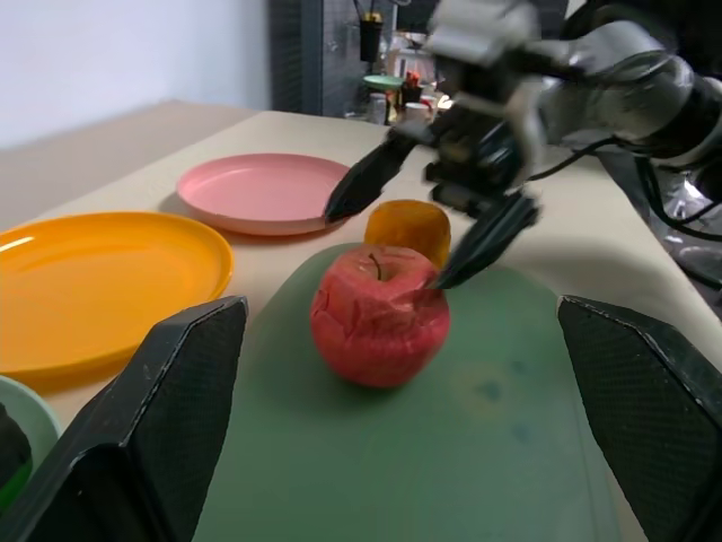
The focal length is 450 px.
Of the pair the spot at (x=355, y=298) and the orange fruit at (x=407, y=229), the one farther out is the orange fruit at (x=407, y=229).
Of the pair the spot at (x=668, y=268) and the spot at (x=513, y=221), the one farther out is the spot at (x=668, y=268).
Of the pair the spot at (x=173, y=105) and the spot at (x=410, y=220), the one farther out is the spot at (x=173, y=105).
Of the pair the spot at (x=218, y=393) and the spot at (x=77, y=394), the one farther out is the spot at (x=77, y=394).
